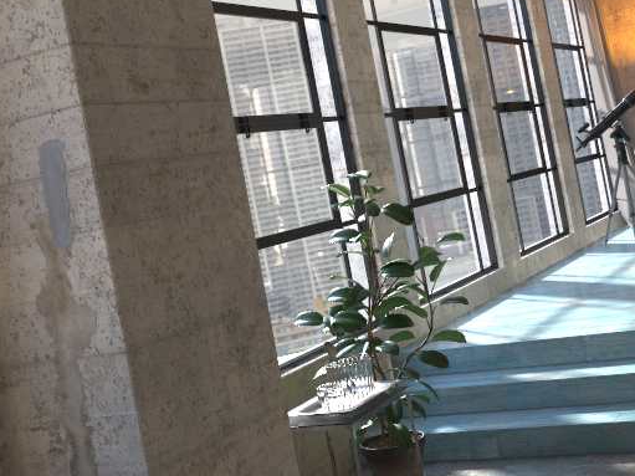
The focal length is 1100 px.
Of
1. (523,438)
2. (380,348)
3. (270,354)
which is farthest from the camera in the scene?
(523,438)

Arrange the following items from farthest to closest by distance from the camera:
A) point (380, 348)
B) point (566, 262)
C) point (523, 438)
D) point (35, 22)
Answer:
point (566, 262)
point (523, 438)
point (380, 348)
point (35, 22)

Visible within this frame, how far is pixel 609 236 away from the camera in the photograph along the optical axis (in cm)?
1145

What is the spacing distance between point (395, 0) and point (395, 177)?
1437 mm

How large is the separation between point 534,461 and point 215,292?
7.29 ft

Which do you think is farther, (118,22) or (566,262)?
(566,262)

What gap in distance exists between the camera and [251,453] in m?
4.07

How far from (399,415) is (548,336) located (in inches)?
56.5

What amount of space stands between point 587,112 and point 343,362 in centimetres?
800

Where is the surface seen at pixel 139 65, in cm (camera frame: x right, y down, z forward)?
(-62, -60, 378)

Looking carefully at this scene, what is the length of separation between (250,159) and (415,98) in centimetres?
244

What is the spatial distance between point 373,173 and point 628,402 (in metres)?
2.06

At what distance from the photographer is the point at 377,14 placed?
7.37 metres

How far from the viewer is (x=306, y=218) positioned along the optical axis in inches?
239

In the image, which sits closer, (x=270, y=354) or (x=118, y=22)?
(x=118, y=22)

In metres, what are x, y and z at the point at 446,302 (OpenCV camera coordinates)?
(0.59, 0.30, 5.13)

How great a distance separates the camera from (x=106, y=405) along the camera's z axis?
3.58 meters

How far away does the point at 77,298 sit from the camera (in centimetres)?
358

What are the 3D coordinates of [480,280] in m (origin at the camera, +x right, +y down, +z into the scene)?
(1.19, 0.31, 8.15)

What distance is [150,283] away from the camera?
3670 millimetres

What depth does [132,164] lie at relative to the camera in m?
3.67

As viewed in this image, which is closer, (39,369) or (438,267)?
(39,369)

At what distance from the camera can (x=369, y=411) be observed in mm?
4569
